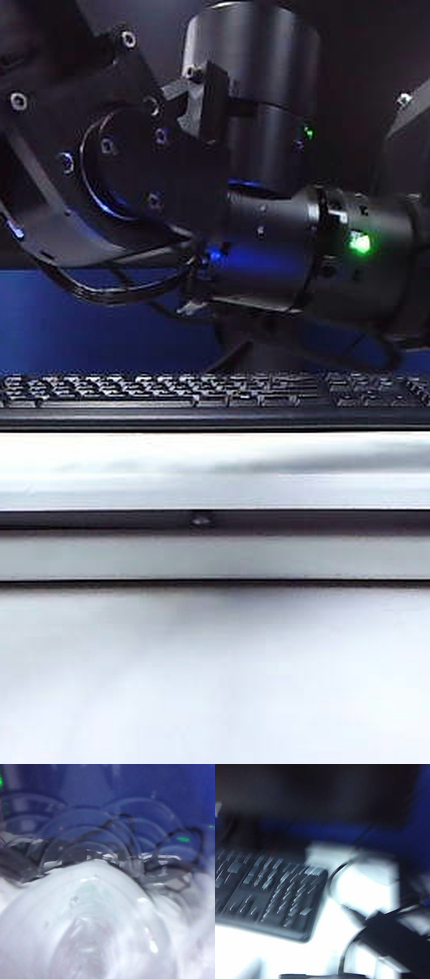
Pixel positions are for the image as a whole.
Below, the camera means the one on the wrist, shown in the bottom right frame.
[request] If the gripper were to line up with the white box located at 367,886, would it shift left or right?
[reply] right
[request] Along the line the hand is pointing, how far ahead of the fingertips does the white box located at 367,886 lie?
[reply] about 29.1 cm
